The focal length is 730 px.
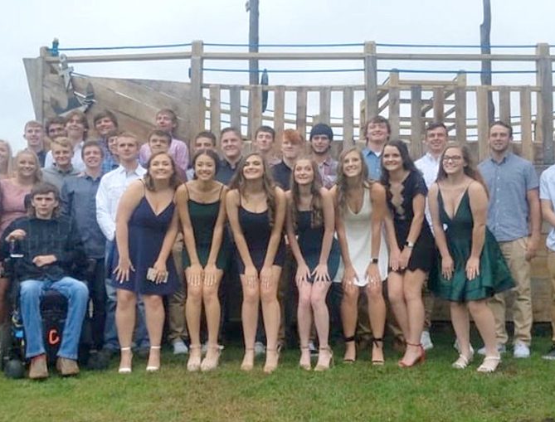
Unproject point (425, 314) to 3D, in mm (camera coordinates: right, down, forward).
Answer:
(1241, 871, 6200)

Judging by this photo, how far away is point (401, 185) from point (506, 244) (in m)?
1.03

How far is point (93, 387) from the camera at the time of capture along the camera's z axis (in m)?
4.75

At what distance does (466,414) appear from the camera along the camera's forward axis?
4161 mm

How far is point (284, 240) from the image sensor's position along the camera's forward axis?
17.8 feet

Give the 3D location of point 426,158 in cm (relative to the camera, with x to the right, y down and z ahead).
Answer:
(125, -44, 615)

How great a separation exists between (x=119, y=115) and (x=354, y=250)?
10.0ft

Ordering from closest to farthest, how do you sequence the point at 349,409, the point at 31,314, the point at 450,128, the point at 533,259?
the point at 349,409 < the point at 31,314 < the point at 533,259 < the point at 450,128

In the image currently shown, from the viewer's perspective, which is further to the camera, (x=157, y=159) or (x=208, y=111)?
(x=208, y=111)

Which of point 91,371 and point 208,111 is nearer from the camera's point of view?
point 91,371

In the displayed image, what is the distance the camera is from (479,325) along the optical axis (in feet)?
17.2

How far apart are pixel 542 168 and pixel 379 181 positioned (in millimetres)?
2187

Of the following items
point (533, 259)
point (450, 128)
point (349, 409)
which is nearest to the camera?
point (349, 409)

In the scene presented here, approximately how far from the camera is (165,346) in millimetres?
6086

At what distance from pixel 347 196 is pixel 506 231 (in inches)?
52.4

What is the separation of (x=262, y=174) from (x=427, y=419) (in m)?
2.08

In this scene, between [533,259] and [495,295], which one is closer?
[495,295]

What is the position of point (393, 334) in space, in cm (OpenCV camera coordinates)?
(96, 102, 606)

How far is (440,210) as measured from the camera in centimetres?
533

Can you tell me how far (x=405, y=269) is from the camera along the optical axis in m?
5.39

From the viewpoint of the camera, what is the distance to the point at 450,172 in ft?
17.3

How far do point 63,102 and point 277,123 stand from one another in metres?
2.16

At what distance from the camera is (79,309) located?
522cm
